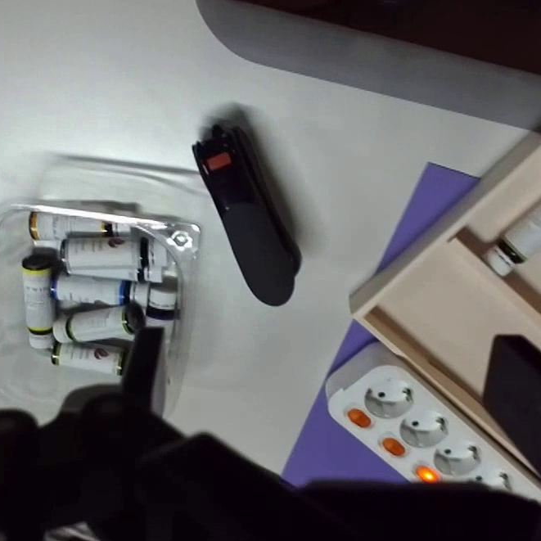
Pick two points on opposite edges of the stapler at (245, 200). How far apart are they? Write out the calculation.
Actual size: about 13.4 cm
Edges: (214, 126), (288, 301)
Size in pixels = sqrt((288 - 214)^2 + (301 - 126)^2) = 190 px
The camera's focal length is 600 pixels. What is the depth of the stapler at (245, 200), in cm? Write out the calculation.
Distance from the camera = focal length * actual size / size in pixels = 600 * 13.4 / 190 = 42.3 cm
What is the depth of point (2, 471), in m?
0.095
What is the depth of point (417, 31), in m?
0.402
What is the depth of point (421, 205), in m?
0.448
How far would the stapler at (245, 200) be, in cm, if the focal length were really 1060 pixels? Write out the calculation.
Distance from the camera = focal length * actual size / size in pixels = 1060 * 13.4 / 190 = 74.8 cm
